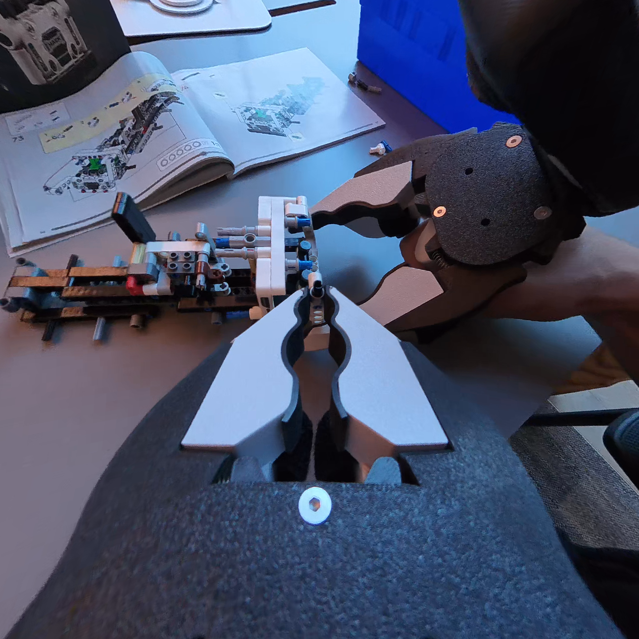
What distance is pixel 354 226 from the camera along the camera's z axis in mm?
206

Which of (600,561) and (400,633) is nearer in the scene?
(400,633)

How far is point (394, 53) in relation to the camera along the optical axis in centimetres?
32.1

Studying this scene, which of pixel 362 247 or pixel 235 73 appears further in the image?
pixel 235 73

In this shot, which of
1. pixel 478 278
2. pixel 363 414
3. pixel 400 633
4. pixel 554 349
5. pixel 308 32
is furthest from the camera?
pixel 308 32

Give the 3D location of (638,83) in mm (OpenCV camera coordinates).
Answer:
(75, -56, 63)

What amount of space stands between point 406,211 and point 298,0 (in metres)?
0.51

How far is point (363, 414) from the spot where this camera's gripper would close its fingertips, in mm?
92

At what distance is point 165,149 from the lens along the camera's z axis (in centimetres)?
24.0

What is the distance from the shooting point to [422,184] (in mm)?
158

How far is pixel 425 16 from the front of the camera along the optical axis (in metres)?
0.27

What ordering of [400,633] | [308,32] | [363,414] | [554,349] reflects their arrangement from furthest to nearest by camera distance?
[308,32]
[554,349]
[363,414]
[400,633]

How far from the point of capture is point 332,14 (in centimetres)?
41.6

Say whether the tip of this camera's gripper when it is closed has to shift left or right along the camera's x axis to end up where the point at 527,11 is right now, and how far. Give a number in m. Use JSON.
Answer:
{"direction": "right", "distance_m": 0.041}

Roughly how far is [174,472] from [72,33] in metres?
0.41

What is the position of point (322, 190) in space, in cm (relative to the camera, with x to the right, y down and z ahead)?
(0.3, -12.9, 26.7)

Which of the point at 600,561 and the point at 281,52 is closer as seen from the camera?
the point at 600,561

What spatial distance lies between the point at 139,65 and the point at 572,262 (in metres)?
0.41

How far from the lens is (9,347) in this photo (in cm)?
18.4

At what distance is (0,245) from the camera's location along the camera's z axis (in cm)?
21.4

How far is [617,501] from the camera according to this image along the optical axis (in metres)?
0.84

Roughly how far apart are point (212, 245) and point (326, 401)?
0.13 meters

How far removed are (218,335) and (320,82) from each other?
0.35 metres

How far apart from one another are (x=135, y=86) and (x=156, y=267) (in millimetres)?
237

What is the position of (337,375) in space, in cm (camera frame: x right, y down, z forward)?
(0.6, 1.8, 8.4)

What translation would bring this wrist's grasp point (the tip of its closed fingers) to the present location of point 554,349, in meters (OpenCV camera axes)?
(0.191, 0.039, 0.066)

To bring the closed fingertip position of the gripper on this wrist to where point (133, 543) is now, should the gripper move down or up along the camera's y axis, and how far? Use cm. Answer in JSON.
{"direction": "down", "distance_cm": 5.2}
